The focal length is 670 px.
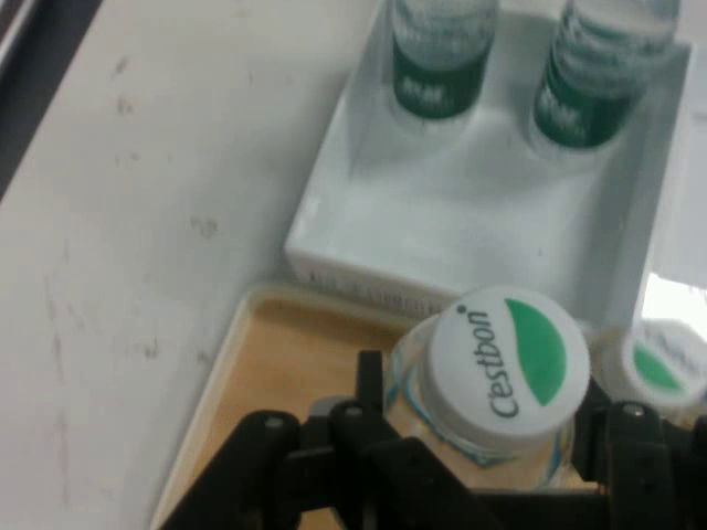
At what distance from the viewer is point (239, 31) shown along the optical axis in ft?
1.748

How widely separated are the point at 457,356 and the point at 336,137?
0.293 meters

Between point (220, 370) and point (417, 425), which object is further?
point (220, 370)

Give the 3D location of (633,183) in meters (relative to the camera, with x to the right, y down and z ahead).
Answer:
(0.188, -0.054, 0.455)

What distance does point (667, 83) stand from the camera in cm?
45.1

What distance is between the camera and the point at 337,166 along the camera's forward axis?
1.423 feet

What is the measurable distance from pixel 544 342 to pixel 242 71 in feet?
1.425

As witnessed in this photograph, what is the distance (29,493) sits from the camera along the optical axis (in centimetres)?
42.6

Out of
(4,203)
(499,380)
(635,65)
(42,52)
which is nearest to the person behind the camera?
(499,380)

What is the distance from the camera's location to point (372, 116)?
1.612ft

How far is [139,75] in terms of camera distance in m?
0.527

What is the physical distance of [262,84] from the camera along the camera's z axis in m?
0.514

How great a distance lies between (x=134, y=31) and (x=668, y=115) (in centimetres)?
40.4

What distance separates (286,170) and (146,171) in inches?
4.13

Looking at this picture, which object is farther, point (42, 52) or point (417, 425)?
point (42, 52)

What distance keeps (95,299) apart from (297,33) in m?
0.253

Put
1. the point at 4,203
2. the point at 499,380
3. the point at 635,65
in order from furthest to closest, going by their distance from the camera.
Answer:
the point at 4,203 > the point at 635,65 > the point at 499,380

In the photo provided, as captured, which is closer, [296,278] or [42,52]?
[296,278]

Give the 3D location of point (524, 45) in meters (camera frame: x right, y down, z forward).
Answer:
(0.114, -0.147, 0.453)

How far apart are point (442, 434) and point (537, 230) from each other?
335mm

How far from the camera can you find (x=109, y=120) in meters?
0.515

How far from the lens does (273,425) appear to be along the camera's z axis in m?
0.129

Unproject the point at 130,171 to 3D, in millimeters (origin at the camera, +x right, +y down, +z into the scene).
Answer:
(-166, -69, 498)
